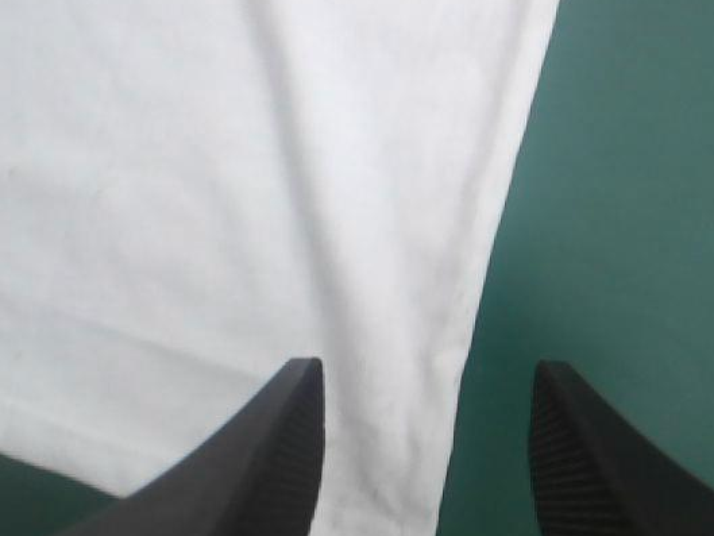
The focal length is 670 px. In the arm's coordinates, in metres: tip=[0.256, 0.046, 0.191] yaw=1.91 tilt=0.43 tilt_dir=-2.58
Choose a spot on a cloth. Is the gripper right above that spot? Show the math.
Cloth: pixel (254, 141)
Where the gripper would land: (454, 341)
Offset right in the image ≈ -0.073 m
Offset up in the image ≈ 0.070 m
Image right, in the arm's axes = (cos(yaw), sin(yaw)) = (cos(1.91), sin(1.91)) = (-0.333, 0.943)
Image up, in the arm's axes = (-sin(yaw), cos(yaw)) = (-0.943, -0.333)
Move = offset right × image right + offset up × image up = -0.073 × (-0.333, 0.943) + 0.070 × (-0.943, -0.333) = (-0.042, -0.092) m
New position = tip + move = (0.256, 0.046) + (-0.042, -0.092) = (0.214, -0.046) m
Length of the move = √((-0.042)² + (-0.092)²) = 0.101 m
Lined up (within 0.02 m)? 0.101 ≥ 0.02, so no
